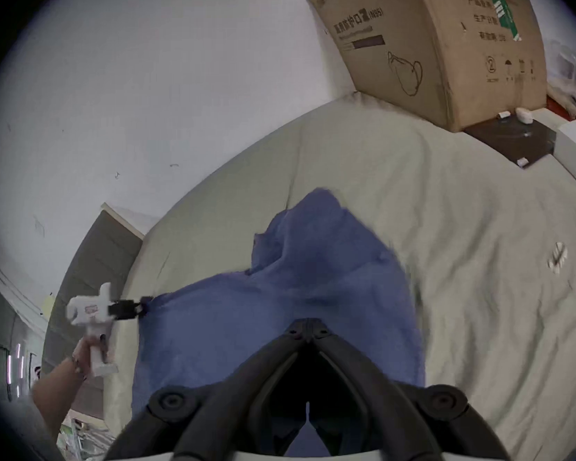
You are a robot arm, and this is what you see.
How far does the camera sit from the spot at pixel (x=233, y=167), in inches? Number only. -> 30.4
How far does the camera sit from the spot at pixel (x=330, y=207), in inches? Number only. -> 12.2
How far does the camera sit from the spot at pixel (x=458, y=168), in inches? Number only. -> 9.0
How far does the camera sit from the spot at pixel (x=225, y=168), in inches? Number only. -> 32.6
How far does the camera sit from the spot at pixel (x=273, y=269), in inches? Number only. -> 11.4
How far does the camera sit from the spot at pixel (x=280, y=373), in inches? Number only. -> 2.5
